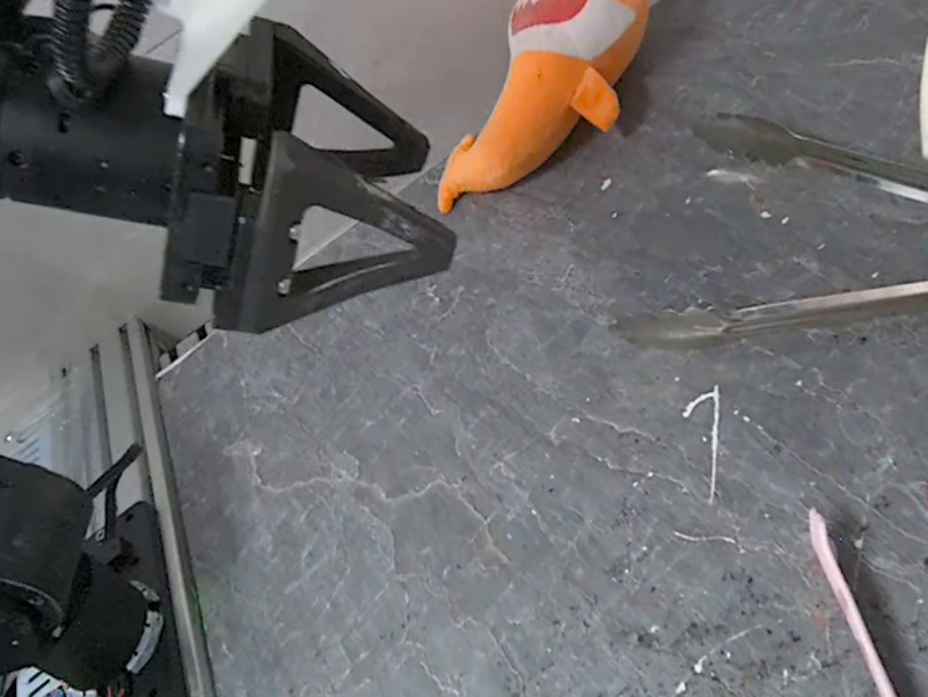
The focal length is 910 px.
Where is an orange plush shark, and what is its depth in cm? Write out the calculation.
Pixel: (580, 14)
Edge pixels: (509, 73), (617, 120)
Size in pixels = √((617 - 509)² + (120 - 73)²) = 118 px
Real size ≈ 8.8 cm
Distance = focal length · real size / size in pixels = 910 · 8.8 / 118 = 67.9 cm
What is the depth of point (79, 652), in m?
0.52
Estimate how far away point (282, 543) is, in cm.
58.0
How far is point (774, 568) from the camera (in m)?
0.44
